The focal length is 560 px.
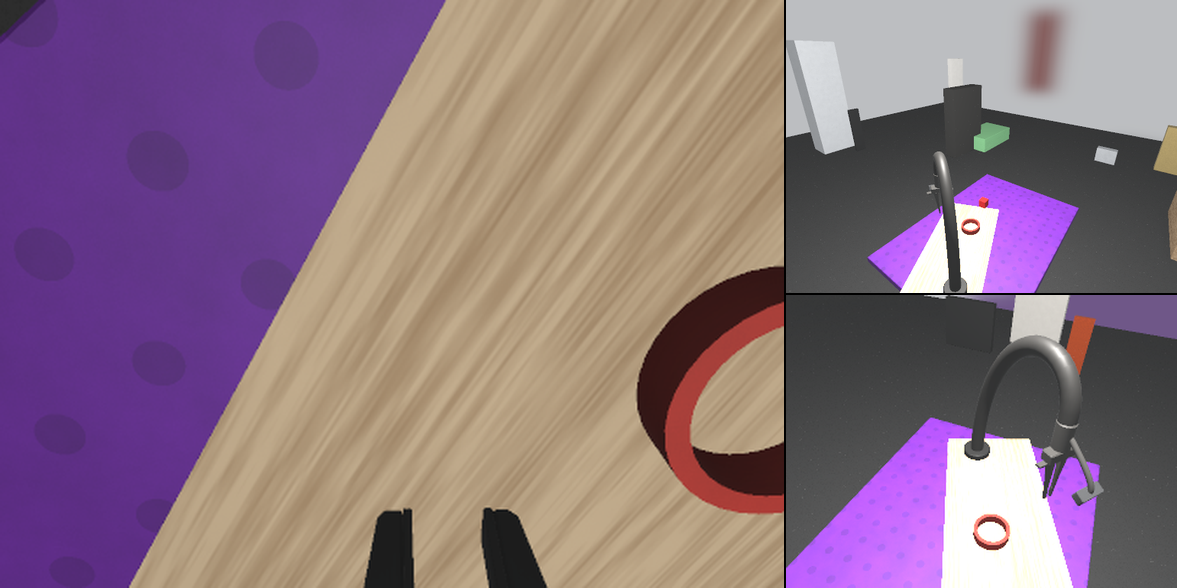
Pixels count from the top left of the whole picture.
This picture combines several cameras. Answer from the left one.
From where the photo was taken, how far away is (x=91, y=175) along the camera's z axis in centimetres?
18.3

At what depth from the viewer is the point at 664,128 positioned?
18.0 cm

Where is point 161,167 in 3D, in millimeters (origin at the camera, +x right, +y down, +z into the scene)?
(-75, -42, 183)

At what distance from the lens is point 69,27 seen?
16.6 cm

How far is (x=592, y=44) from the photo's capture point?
16.9 cm

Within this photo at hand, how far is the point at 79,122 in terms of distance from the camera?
0.18 metres

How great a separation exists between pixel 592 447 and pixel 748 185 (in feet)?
0.38

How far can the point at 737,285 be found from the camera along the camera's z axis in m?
0.20

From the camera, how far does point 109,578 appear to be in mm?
257

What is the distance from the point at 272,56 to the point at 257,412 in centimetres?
13.0

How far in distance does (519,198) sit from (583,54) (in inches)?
1.87

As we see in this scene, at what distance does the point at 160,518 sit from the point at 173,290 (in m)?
0.11

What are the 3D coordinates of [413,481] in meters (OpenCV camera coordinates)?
(0.009, 0.079, 0.236)

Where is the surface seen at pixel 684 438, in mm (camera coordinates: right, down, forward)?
(105, 52, 201)

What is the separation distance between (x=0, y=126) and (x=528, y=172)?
0.17m

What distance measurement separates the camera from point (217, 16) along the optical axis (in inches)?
6.50

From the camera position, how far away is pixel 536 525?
0.25 meters
